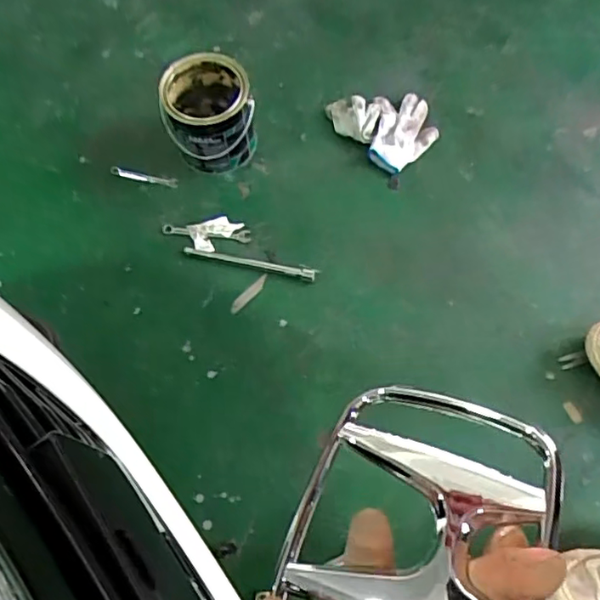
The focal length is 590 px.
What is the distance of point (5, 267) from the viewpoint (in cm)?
108.4

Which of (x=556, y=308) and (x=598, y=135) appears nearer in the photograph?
(x=556, y=308)

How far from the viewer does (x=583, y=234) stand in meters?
1.076

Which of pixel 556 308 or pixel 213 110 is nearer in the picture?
pixel 556 308

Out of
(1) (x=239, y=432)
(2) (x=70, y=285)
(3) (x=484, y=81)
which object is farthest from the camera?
(3) (x=484, y=81)

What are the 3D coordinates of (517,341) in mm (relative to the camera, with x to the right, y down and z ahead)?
(387, 73, 1048)

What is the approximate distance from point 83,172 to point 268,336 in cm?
47.4

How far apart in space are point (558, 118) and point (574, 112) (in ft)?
0.127

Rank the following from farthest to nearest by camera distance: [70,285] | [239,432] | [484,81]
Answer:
[484,81], [70,285], [239,432]

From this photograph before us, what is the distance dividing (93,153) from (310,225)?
0.454m

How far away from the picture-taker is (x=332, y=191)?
3.719 ft

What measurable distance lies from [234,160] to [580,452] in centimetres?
79.7

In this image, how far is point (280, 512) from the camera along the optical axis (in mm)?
945

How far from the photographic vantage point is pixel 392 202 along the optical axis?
1.133 m

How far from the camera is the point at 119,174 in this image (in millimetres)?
1122

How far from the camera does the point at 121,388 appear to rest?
3.232ft

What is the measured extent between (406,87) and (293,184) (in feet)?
1.563

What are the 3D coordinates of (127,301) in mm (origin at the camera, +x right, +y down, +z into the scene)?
(-310, 2, 1053)

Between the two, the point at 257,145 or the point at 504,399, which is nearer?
the point at 504,399

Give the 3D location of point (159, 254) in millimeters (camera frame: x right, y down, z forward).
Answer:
(-258, -83, 1080)

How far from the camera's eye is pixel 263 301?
3.445ft

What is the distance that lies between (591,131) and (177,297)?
89.7 cm

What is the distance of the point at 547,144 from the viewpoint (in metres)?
1.197
